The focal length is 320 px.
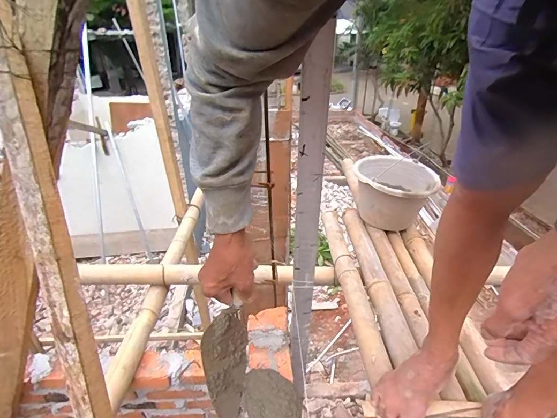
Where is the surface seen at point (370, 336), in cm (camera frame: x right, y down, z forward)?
(22.5, 31.2, 76.8)

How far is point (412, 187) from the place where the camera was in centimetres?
118.0

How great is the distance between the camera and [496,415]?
0.553 metres

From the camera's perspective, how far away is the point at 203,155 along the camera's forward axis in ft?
1.315

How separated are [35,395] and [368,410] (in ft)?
2.860

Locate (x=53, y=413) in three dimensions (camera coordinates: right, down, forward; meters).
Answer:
(-0.644, 0.588, 0.913)

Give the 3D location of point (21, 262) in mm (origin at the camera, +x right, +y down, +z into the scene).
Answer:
(-450, 93, 557)

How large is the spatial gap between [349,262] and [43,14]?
922 millimetres

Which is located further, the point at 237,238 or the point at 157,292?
the point at 157,292

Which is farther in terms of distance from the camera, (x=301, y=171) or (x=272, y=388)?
(x=272, y=388)

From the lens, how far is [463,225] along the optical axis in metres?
0.508

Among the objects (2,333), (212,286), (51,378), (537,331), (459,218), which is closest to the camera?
(537,331)

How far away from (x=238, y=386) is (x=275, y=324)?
0.486 feet

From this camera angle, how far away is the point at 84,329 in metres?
0.440

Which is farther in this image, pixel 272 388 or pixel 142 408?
pixel 142 408

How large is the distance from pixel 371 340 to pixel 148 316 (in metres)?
0.644

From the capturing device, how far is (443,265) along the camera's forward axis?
0.542 metres

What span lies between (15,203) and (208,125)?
364mm

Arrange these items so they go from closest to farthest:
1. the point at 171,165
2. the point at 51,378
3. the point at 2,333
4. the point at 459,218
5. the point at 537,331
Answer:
the point at 537,331 < the point at 459,218 < the point at 2,333 < the point at 51,378 < the point at 171,165

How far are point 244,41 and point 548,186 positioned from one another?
48.4 centimetres

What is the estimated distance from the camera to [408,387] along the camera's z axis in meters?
0.603

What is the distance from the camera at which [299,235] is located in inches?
19.51

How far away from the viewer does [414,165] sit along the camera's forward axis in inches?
47.25
